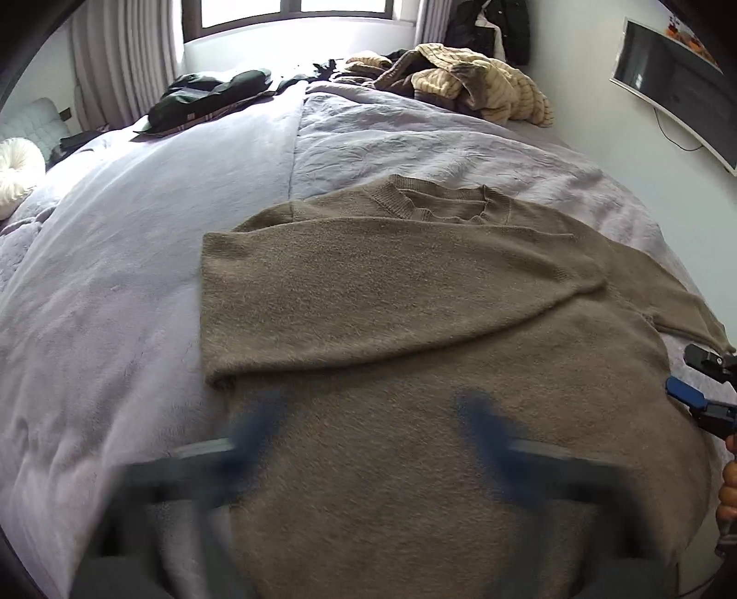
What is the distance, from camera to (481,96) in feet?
1.495

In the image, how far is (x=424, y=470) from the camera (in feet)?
0.457

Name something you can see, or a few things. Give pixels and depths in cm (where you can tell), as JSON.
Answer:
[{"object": "brown knit sweater", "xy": [414, 322], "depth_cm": 19.1}, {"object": "lilac bedspread", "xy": [115, 285]}, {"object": "wall screen", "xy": [677, 83]}]

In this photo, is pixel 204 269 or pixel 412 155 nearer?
pixel 204 269

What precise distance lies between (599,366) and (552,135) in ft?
2.322

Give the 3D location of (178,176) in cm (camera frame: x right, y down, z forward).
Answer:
(-26.5, -19.0, 29.1)

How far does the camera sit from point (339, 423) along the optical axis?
15.4 centimetres

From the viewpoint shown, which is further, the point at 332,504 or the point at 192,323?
the point at 192,323

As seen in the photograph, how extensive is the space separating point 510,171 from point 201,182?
0.430 meters

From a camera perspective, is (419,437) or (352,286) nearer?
(419,437)

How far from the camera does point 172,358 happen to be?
16.4 centimetres

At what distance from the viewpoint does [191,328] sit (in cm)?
18.1

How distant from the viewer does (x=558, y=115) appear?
1.058 meters

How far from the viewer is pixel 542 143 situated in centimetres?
47.1

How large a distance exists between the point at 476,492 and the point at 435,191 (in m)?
0.292

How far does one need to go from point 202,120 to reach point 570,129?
5.576 ft

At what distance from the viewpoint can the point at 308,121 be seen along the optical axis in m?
0.450

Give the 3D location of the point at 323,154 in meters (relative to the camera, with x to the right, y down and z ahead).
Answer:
(-0.063, -0.213, 0.333)
